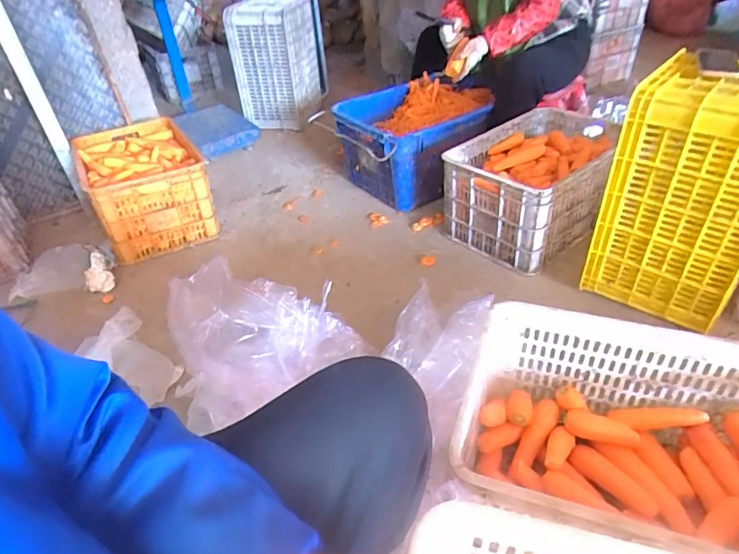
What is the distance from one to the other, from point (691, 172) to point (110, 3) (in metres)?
2.121

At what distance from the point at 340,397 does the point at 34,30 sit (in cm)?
201.9

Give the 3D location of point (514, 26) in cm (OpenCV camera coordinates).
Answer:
(42.8, -73.8, 140.1)

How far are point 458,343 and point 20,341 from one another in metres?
0.644

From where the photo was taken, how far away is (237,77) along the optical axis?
232.3cm

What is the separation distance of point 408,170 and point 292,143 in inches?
32.15

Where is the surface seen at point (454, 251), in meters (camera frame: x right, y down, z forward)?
(0.262, -0.078, 1.458)

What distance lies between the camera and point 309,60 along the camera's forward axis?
225.5 cm

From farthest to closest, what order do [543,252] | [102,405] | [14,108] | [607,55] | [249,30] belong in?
[607,55] > [249,30] > [14,108] > [543,252] > [102,405]

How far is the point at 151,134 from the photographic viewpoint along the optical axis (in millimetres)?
1741

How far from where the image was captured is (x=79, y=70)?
1787 millimetres

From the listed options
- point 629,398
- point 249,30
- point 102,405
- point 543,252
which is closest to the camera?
point 102,405

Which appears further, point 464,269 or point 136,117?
point 136,117

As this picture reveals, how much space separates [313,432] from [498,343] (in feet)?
1.684

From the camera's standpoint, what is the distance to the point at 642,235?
1077 millimetres

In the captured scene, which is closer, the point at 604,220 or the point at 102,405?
the point at 102,405

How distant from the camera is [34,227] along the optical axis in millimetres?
1766

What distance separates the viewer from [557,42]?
1.645 metres

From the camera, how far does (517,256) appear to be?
4.307ft

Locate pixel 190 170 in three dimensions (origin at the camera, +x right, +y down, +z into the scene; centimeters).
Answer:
(-54.5, -32.6, 144.7)

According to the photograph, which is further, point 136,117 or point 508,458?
point 136,117

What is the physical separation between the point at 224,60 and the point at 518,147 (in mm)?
1752

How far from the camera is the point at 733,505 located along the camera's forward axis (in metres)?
0.666
